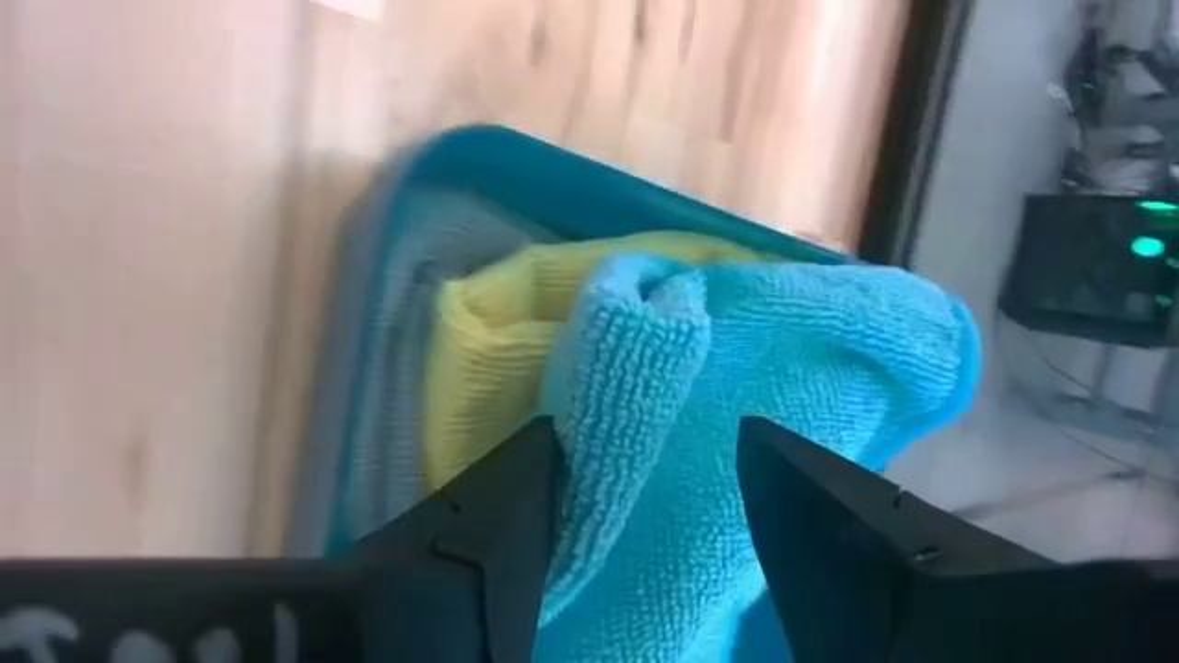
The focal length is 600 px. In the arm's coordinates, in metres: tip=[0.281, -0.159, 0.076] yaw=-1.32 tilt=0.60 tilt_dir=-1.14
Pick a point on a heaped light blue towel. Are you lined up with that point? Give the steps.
Heaped light blue towel: pixel (739, 385)
Where the gripper would land if it went straight down: (459, 330)
Offset right in the picture ≈ 0.020 m
Offset up in the picture ≈ 0.006 m, ignoring height (the point only appears below the landing spot because of the viewpoint)
Picture right, in the arm's axes = (cos(yaw), sin(yaw)) = (cos(-1.32), sin(-1.32)) = (0.248, -0.969)
Picture up, in the arm's axes = (-sin(yaw), cos(yaw)) = (0.969, 0.248)
Move = offset right · picture right + offset up · picture up = 0.020 · (0.248, -0.969) + 0.006 · (0.969, 0.248) = (0.011, -0.018) m
Goal = tip + move = (0.281, -0.159) + (0.011, -0.018) = (0.292, -0.177) m
Length of the move = √(0.011² + (-0.018)²) = 0.021 m
Lined up (within 0.02 m)? 0.021 ≥ 0.02, so no
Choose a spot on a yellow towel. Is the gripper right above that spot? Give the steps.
Yellow towel: pixel (490, 323)
Where the gripper would land if it went straight down: (459, 330)
Offset right in the picture ≈ -0.022 m, ignoring height (the point only appears right of the landing spot because of the viewpoint)
Offset up in the picture ≈ 0.020 m
Picture right, in the arm's axes = (cos(yaw), sin(yaw)) = (cos(-1.32), sin(-1.32)) = (0.248, -0.969)
Picture up, in the arm's axes = (-sin(yaw), cos(yaw)) = (0.969, 0.248)
Move = offset right · picture right + offset up · picture up = -0.022 · (0.248, -0.969) + 0.020 · (0.969, 0.248) = (0.014, 0.026) m
Goal = tip + move = (0.281, -0.159) + (0.014, 0.026) = (0.295, -0.133) m
Length of the move = √(0.014² + 0.026²) = 0.030 m
Lined up (within 0.02 m)? 0.030 ≥ 0.02, so no
